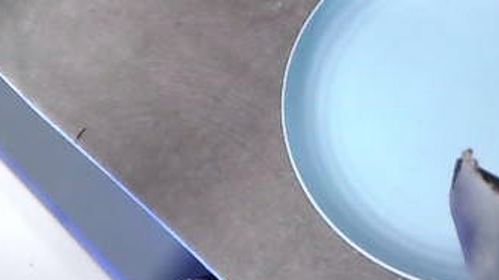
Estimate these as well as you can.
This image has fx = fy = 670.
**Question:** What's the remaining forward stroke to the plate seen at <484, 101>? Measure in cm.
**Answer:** 21.3 cm

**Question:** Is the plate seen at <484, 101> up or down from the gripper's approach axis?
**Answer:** down

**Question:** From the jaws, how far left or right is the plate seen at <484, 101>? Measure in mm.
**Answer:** right 143 mm

